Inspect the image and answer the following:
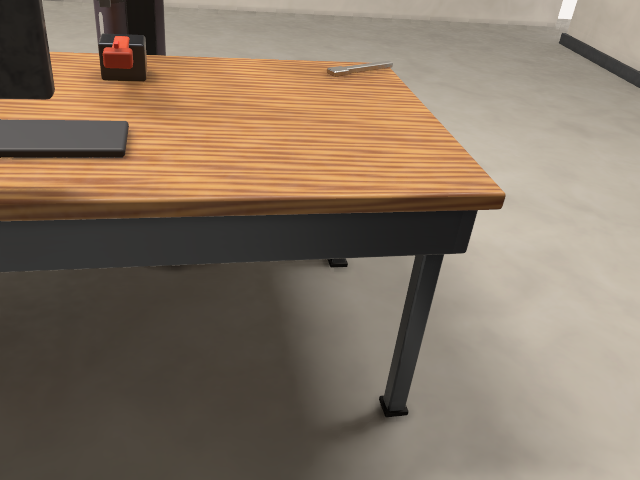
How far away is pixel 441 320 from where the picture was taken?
2.169 m

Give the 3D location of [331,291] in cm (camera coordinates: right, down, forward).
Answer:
(4.3, 19.2, 224.8)

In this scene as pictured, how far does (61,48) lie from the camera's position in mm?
4277

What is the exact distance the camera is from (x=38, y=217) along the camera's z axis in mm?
1137

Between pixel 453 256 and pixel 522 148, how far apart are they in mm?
1368

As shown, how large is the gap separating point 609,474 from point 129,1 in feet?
6.797

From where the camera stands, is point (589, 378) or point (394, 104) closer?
point (394, 104)

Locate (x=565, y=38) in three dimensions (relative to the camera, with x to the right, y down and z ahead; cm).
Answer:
(233.7, -191.9, 574.2)

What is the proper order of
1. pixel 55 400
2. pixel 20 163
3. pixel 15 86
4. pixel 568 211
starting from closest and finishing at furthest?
pixel 15 86
pixel 20 163
pixel 55 400
pixel 568 211

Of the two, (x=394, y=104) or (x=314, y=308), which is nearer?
(x=394, y=104)

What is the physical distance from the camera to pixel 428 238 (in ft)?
4.585

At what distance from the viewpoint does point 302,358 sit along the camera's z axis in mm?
1942

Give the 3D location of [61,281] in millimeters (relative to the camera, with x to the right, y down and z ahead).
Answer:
(-919, 148, 2145)

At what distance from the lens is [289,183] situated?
1.275 m

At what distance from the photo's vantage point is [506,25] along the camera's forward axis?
20.598 feet

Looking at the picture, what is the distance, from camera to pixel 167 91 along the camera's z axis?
1.649m

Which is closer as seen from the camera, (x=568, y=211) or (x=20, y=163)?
(x=20, y=163)

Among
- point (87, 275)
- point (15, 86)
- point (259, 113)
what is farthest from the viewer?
point (87, 275)

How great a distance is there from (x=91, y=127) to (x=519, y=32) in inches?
222.42

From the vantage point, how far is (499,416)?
5.964 ft

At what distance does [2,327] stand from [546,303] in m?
1.924

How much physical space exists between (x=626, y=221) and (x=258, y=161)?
7.464ft

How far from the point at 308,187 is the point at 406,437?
0.854 metres
